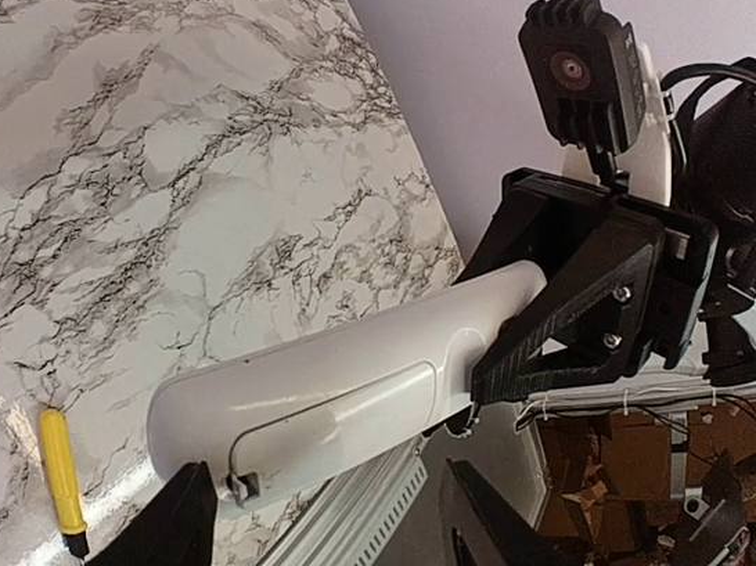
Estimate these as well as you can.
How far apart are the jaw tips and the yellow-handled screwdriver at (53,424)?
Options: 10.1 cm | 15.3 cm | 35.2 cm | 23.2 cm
23.2 cm
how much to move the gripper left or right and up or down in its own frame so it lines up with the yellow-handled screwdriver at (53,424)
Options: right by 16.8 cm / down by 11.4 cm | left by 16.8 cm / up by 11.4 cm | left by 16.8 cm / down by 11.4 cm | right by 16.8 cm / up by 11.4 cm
left by 16.8 cm / down by 11.4 cm
